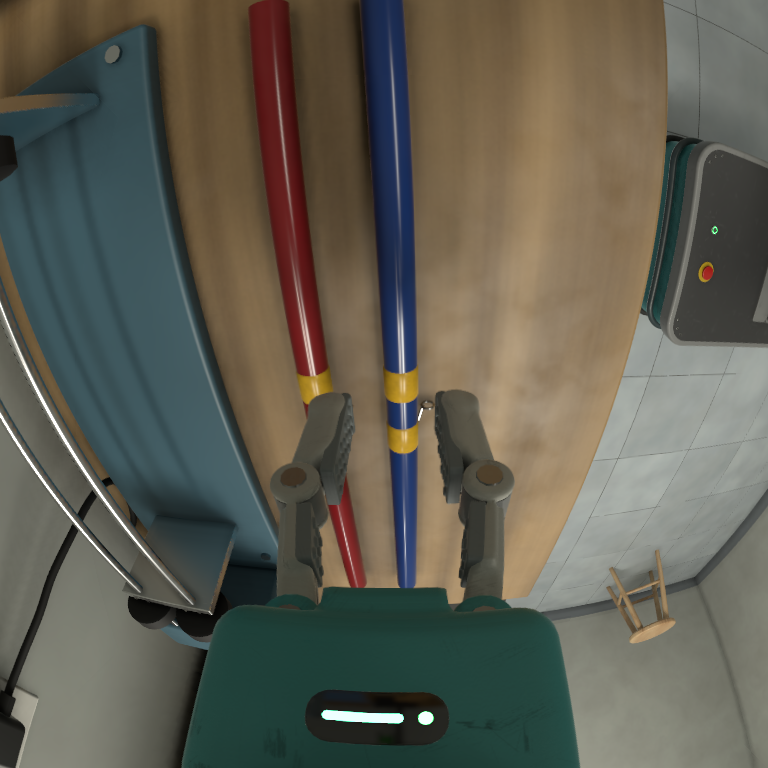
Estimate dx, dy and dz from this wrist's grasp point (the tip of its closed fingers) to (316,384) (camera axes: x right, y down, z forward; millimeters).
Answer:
(-33, -14, 54)

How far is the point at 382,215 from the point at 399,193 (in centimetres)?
1.0

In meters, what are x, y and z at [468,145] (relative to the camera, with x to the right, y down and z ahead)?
(0.032, -0.090, 0.127)

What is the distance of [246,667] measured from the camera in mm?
45

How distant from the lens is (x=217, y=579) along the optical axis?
208 millimetres

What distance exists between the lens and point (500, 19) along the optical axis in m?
0.096

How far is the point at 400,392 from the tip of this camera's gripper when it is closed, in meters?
0.056

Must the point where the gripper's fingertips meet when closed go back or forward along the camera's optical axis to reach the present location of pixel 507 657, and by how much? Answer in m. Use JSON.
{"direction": "back", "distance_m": 0.074}

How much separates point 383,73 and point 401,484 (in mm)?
191

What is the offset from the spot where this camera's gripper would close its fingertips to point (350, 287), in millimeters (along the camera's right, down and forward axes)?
(-17, -55, 43)

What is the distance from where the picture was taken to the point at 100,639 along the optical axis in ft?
0.710

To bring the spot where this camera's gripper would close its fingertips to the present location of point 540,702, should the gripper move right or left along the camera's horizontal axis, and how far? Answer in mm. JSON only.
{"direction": "right", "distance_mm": 18}

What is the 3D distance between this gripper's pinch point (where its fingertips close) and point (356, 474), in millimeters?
117

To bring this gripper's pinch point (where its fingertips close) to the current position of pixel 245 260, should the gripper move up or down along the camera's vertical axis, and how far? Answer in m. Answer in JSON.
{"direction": "up", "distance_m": 0.068}

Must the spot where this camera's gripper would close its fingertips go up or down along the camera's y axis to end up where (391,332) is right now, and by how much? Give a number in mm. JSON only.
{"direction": "up", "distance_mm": 36}

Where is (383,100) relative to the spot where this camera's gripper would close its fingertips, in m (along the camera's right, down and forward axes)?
(-0.003, -0.109, -0.012)

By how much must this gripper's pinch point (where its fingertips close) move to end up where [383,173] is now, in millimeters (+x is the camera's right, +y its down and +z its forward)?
(-3, -87, 3)

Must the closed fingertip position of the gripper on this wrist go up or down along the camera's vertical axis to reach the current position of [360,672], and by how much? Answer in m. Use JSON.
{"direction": "down", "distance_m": 0.026}

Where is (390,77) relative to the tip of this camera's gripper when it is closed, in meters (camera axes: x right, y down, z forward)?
(-0.001, -0.116, -0.017)
